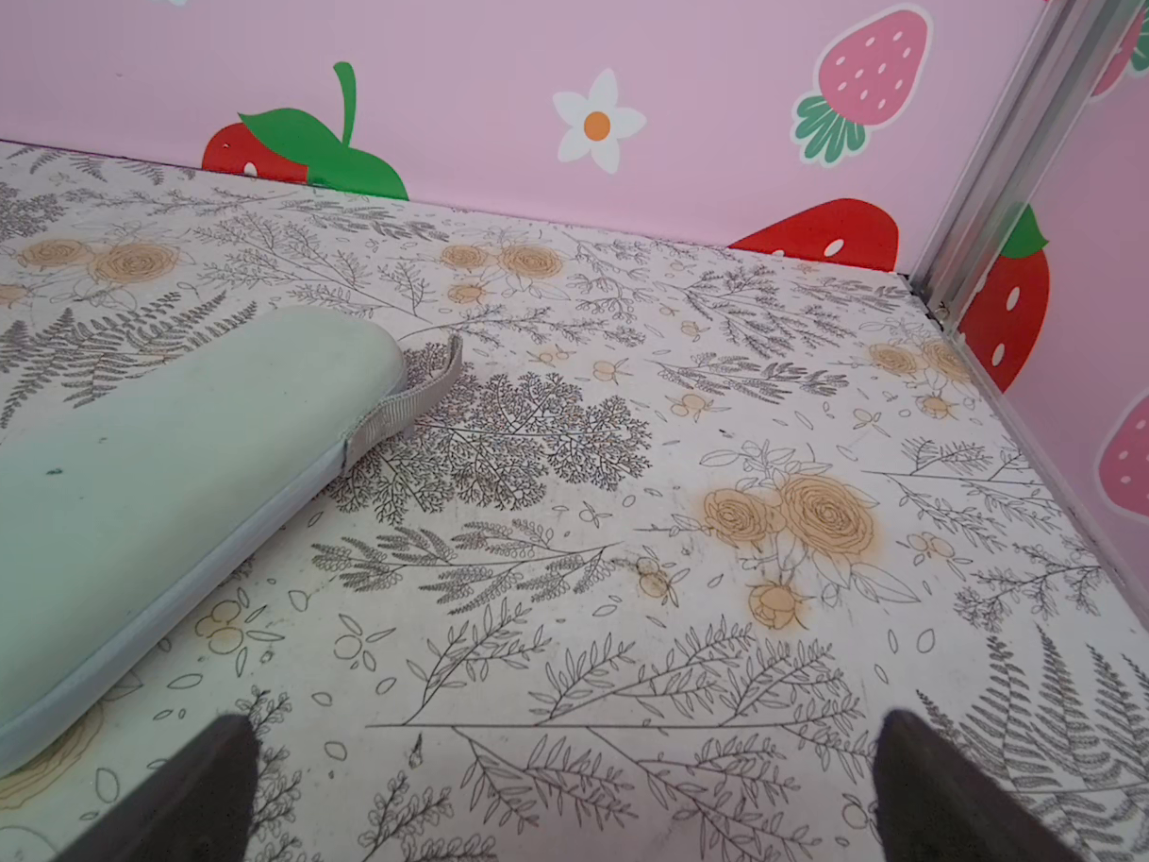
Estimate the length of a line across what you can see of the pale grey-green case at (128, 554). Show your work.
Physical size ≈ 7.0 cm
Opposite edges: (56, 421), (169, 629)
Size in the image = √((169 - 56)² + (629 - 421)²) = 237 px
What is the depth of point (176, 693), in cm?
18.4
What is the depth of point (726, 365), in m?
0.342
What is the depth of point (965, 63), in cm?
40.8
